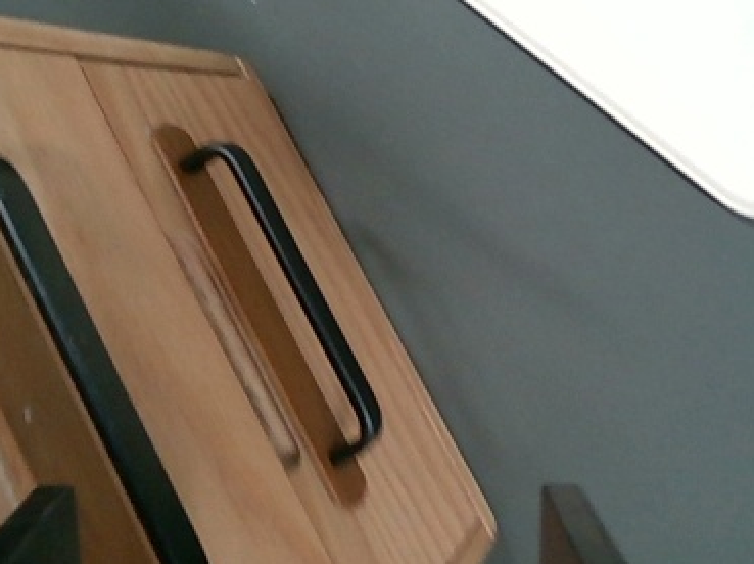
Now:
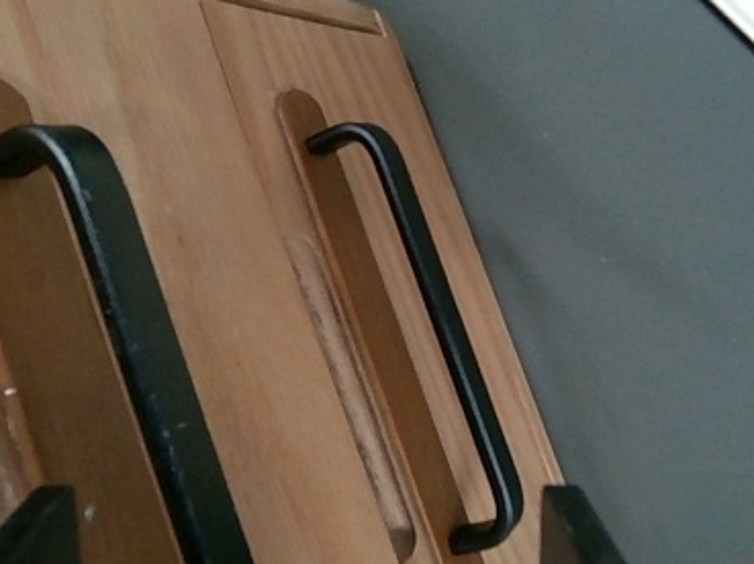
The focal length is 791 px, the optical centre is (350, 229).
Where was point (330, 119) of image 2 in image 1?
[198, 144]
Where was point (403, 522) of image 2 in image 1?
[290, 445]
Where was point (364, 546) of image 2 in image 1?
[253, 455]
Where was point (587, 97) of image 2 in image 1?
[412, 105]
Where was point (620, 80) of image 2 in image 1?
[434, 88]
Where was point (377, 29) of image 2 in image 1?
[238, 72]
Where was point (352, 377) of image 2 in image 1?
[234, 337]
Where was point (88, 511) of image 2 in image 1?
[27, 416]
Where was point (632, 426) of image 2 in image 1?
[487, 365]
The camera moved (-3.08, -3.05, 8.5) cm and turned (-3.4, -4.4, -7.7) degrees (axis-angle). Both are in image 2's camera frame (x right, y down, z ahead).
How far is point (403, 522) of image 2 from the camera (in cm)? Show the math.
In image 1: (290, 445)
Lens distortion: small
Corrected for the turn = (290, 445) rotated by (3.4, 4.4, 7.7) degrees = (326, 389)
Parallax in y = 389 − 522 = -133 px
Pixels from centre = 389 − 229 = 160 px
Depth = (focal length × move down − pixels from centre × move ahead) / parallax = (791 × (-3.05) − 160 × 8.5) / (-133) = (-2412.55 − 1360) / (-133) = -3772.55 / (-133) = 28.4 cm
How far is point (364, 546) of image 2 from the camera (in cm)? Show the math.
In image 1: (253, 455)
Lens distortion: small
Corrected for the turn = (253, 455) rotated by (3.4, 4.4, 7.7) degrees = (289, 393)
Parallax in y = 393 − 546 = -153 px
Pixels from centre = 393 − 229 = 164 px
Depth = (focal length × move down − pixels from centre × move ahead) / parallax = (791 × (-3.05) − 164 × 8.5) / (-153) = (-2412.55 − 1394) / (-153) = -3806.55 / (-153) = 24.9 cm
